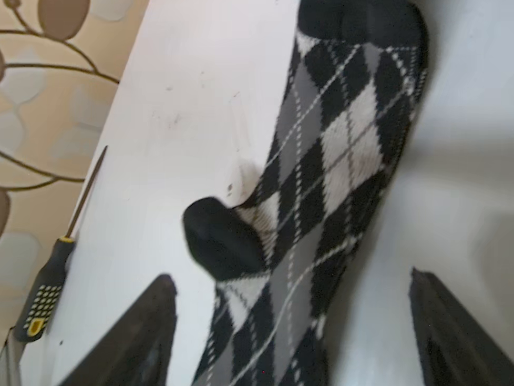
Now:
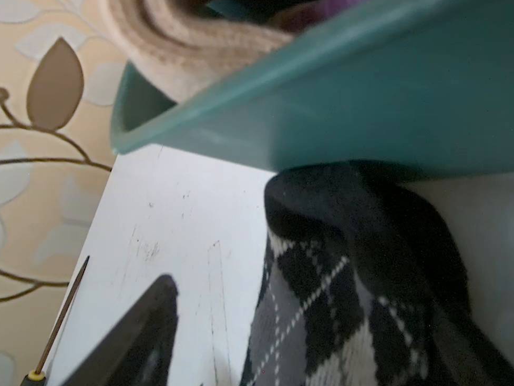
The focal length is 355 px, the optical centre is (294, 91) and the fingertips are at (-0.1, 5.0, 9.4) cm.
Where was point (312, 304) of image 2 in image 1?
[327, 89]
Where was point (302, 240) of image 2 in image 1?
[326, 38]
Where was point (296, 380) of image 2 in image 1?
[314, 136]
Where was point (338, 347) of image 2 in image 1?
[346, 107]
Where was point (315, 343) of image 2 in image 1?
[328, 112]
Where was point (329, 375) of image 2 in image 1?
[339, 125]
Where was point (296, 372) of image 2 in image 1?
[313, 132]
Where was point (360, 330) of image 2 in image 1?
[364, 89]
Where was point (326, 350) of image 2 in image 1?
[337, 112]
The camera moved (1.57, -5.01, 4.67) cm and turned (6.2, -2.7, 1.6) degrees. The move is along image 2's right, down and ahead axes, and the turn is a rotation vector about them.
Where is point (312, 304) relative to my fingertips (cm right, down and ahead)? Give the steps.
Match in image 1: (327, 89)
Lens distortion: small
Corrected for the turn = (327, 89) rotated by (-6.2, 2.7, -1.6) degrees = (345, 126)
Parallax in y = 126 - 304 = -178 px
Pixels from centre = 126 - 91 = 35 px
Depth = (focal length × move down - pixels from centre × move ahead) / parallax = (355 × (-5.01) - 35 × 4.67) / (-178) = (-1778.55 - 163.45) / (-178) = -1942 / (-178) = 10.9 cm
Right of the camera ≈ 0.5 cm
Down from the camera ≈ 6.1 cm
Offset = (right, down, depth) - fingertips = (0.5, 6.1, 10.9) - (-0.1, 5.0, 9.4) = (0.6, 1.1, 1.5) cm
Between the fingers? maybe
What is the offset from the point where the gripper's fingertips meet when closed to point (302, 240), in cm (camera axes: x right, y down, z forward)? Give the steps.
Match in image 1: (326, 38)
Lens distortion: small, but non-square pixels can throw off triangulation
Depth by eye ≈ 10.9 cm
Right of the camera ≈ 0.3 cm
Down from the camera ≈ 4.3 cm
Offset = (right, down, depth) - fingertips = (0.3, 4.3, 10.9) - (-0.1, 5.0, 9.4) = (0.4, -0.7, 1.5) cm
Between the fingers? no
